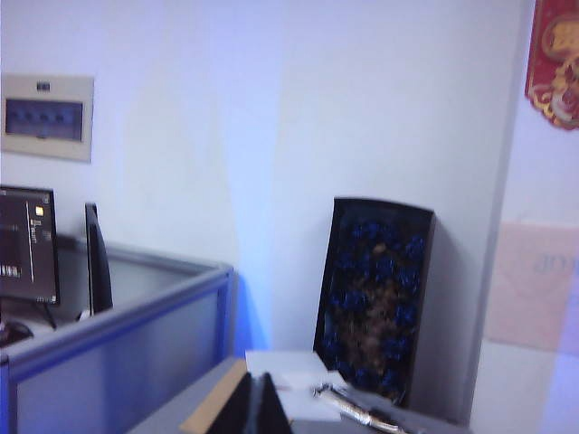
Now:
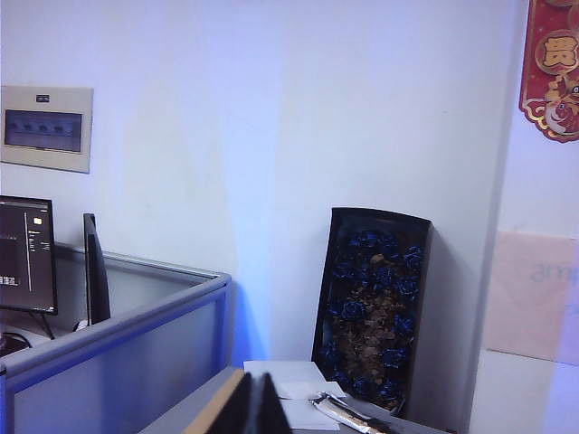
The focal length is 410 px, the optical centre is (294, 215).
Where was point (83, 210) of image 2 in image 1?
[85, 200]
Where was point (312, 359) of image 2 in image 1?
[314, 349]
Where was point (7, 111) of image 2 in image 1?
[8, 100]
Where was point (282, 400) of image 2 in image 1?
[283, 393]
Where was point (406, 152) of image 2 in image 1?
[409, 142]
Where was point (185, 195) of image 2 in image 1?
[186, 186]
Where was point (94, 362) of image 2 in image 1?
[95, 352]
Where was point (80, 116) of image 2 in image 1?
[80, 105]
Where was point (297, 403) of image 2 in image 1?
[298, 394]
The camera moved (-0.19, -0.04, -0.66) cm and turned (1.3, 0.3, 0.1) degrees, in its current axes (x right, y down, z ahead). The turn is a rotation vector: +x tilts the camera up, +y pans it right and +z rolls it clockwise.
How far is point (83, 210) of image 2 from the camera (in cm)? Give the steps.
Match in image 1: (85, 200)
Lens distortion: small
With the camera's turn undone = (85, 200) rotated by (-1.3, -0.3, -0.1) degrees = (82, 210)
Shift in x = 82 - 83 = -1 px, too small to triangulate
Depth ≈ 132.2 cm
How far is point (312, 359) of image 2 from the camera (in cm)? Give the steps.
Match in image 1: (314, 349)
Lens distortion: small
With the camera's turn undone = (314, 349) rotated by (-1.3, -0.3, -0.1) degrees = (312, 359)
Shift in x = 312 - 312 = 0 px, too small to triangulate
Depth ≈ 90.6 cm
